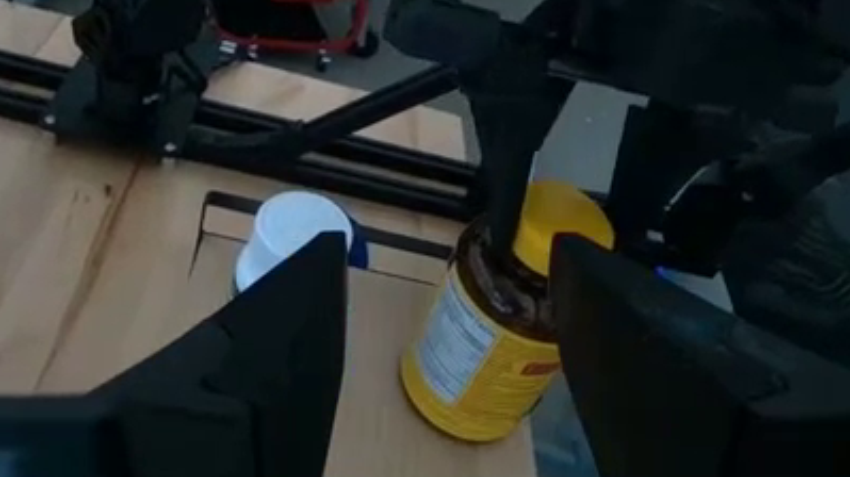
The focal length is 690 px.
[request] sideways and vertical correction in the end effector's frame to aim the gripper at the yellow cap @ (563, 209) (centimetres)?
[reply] The gripper should go 6.3 cm to the right and 7.3 cm down.
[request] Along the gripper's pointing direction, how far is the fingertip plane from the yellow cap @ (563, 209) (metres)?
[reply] Looks like 0.180 m.
